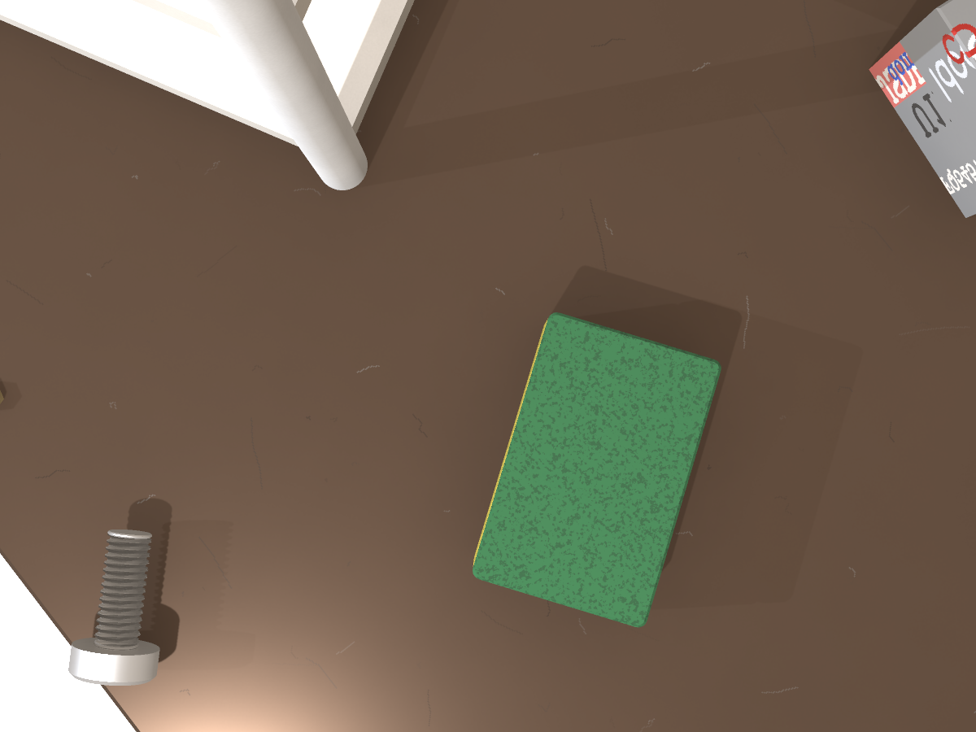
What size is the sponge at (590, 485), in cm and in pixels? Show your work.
Physical size ~ 9.5 cm
Edge pixels: (556, 602), (636, 335)
Size in the image = sqrt((636 - 556)**2 + (602 - 335)**2) = 279 px
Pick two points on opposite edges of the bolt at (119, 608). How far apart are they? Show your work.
Physical size ~ 5.3 cm
Edge pixels: (110, 685), (130, 530)
Size in the image = sqrt((130 - 110)**2 + (685 - 530)**2) = 156 px
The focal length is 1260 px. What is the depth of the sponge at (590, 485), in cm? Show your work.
Depth = focal length * physical size / size in the image = 1260 * 9.5 / 279 = 42.9 cm
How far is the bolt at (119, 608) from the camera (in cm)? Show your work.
Depth = focal length * physical size / size in the image = 1260 * 5.3 / 156 = 42.8 cm
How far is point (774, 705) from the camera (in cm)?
46.4
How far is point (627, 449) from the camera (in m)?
0.431
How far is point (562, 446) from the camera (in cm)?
43.1
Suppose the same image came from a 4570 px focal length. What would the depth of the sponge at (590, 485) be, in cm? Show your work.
Depth = focal length * physical size / size in the image = 4570 * 9.5 / 279 = 155.6 cm
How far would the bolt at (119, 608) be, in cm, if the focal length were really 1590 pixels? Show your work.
Depth = focal length * physical size / size in the image = 1590 * 5.3 / 156 = 54.0 cm
